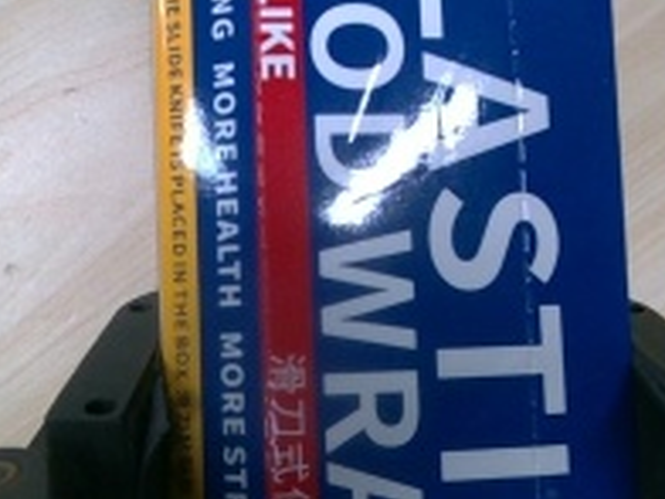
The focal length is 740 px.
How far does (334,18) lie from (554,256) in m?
0.037

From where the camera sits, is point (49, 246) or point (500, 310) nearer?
point (500, 310)

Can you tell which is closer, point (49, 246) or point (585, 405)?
point (585, 405)

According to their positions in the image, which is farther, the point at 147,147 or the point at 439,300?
the point at 147,147

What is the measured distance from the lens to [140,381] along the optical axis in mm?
76

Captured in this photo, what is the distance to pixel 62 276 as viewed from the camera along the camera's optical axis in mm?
198

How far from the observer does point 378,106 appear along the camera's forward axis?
0.084m

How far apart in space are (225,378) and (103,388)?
13mm

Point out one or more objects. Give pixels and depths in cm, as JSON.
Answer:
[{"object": "blue box", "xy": [402, 276], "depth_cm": 8.2}]

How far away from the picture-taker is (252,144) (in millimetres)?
84

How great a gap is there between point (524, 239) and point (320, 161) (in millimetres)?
25

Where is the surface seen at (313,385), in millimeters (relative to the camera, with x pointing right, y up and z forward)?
(-2, -15, 80)

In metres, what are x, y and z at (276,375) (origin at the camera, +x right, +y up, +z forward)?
(-0.006, -0.014, 0.081)

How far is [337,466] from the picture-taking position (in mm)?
79

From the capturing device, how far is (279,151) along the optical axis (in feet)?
0.274

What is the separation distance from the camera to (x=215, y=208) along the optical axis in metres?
0.083

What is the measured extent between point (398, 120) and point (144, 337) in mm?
39

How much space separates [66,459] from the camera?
0.225ft
